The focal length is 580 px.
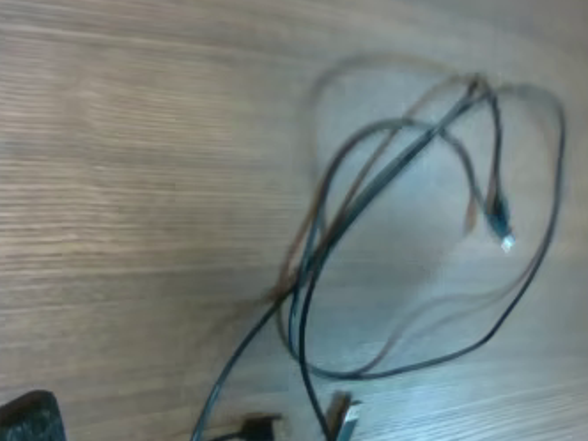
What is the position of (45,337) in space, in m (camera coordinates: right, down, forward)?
(-0.112, 0.053, 0.271)

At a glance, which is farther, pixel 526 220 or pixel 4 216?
pixel 526 220

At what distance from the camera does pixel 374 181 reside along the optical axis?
33.3 cm

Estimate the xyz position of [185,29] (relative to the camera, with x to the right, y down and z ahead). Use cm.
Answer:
(-4.9, -8.6, 26.5)

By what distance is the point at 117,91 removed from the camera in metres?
0.259

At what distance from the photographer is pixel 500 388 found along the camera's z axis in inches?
17.22

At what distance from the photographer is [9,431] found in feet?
0.274

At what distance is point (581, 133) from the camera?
408 millimetres

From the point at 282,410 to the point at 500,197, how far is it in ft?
0.659

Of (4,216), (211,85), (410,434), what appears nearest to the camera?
(4,216)

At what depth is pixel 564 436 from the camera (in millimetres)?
499

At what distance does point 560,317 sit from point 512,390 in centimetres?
7.1

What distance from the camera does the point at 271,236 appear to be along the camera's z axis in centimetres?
31.1

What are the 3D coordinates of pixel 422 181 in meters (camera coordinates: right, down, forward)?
(0.080, -0.024, 0.350)

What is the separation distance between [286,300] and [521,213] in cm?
18.9

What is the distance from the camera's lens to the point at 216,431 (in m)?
0.326

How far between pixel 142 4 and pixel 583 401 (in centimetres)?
48.6

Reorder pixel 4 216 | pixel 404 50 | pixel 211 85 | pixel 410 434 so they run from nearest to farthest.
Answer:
pixel 4 216
pixel 211 85
pixel 404 50
pixel 410 434

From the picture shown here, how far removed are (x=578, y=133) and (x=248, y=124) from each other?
0.851ft

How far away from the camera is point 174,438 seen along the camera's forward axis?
1.035ft

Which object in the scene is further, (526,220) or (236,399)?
(526,220)

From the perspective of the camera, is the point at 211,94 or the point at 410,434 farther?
the point at 410,434

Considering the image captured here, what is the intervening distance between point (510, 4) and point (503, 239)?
15.7 centimetres
